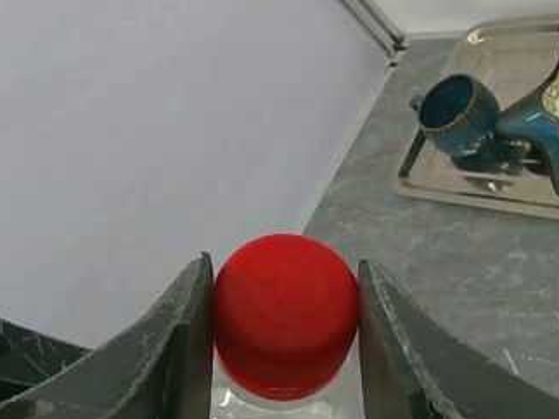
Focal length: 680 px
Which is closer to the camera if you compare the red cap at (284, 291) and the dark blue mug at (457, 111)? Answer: Going with the red cap.
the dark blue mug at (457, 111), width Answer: 8.6 cm, roughly.
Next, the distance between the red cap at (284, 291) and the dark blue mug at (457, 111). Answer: The distance is about 67.3 cm.
